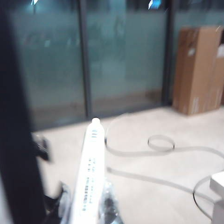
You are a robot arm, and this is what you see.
1. Depth to the grey strap seen at column 162, row 142, please.
~2.02 meters
2. distance from camera to pixel column 116, row 134?
~2.19 meters
3. For pixel column 125, row 76 and pixel column 203, row 140, whose distance to the camera is larger?
pixel column 125, row 76
4. how about pixel column 200, row 44, is it farther than 1 meter from the camera
yep
5. How far does pixel column 205, row 138 lie from the point of view of this shot?
~2.08 meters
